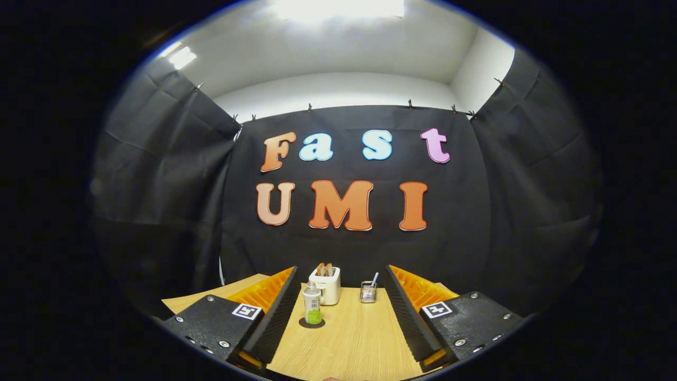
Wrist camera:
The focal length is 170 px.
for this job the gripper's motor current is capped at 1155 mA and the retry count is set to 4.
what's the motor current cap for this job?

1155 mA

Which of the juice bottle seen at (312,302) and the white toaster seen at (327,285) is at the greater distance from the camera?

The white toaster

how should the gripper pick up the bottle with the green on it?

grip it gently around the middle and keep it upright

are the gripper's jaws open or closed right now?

open

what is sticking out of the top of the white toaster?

slices of bread

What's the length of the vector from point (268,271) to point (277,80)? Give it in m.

2.503 m

